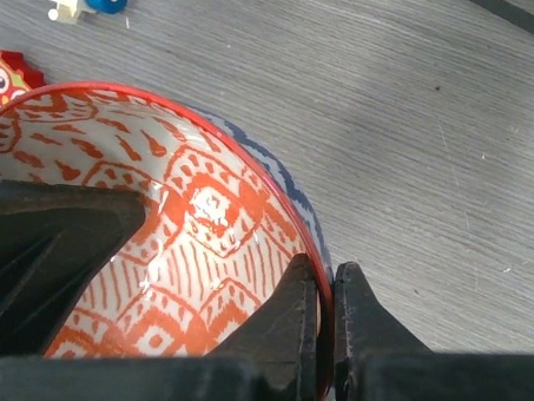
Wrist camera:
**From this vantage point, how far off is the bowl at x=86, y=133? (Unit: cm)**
The bowl at x=86, y=133 has a depth from the camera of 14.4 cm.

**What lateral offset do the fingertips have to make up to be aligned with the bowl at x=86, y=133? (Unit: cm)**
To be in line with the bowl at x=86, y=133, the fingertips should slide 6.9 cm to the left.

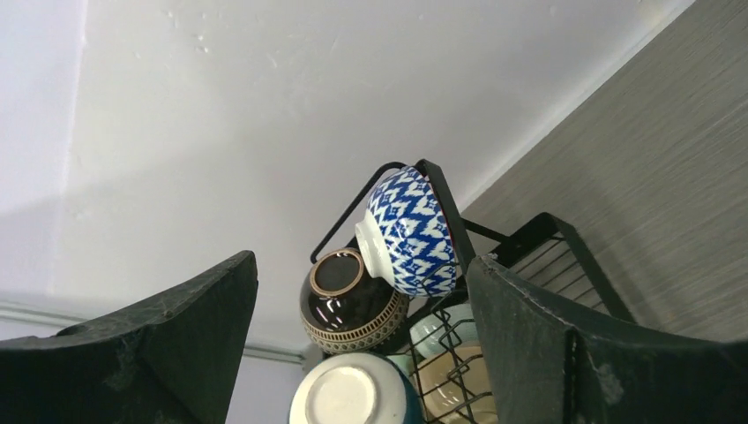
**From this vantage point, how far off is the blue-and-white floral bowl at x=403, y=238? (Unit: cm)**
The blue-and-white floral bowl at x=403, y=238 has a depth from the camera of 28.5 cm.

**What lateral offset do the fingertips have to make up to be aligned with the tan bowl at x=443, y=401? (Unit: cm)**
To be in line with the tan bowl at x=443, y=401, the fingertips should slide 8.5 cm to the right.

